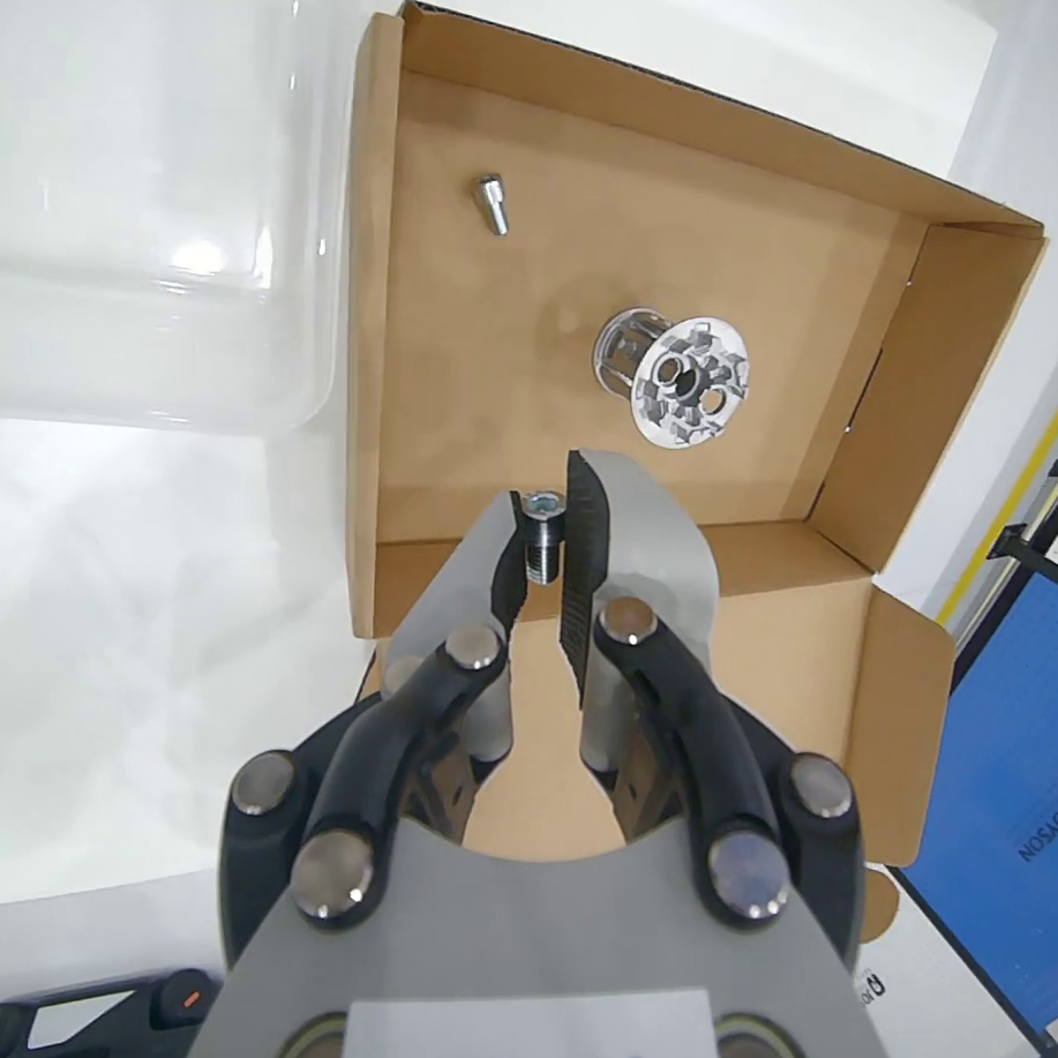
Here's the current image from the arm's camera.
**Would denying that the small bolt at (488, 187) is to the right of the silver flanged hub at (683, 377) be a mistake?**
no

**In a horizontally mirrored copy of this shot, the silver flanged hub sits on which side of the small bolt at (488, 187), right or left?**
left

**Scanning the photo from top to bottom, do you reach the silver flanged hub after the small bolt at (488, 187)?**
yes

**If the photo were read like a map with north at the top, which of the small bolt at (488, 187) or the silver flanged hub would be further south?**
the silver flanged hub

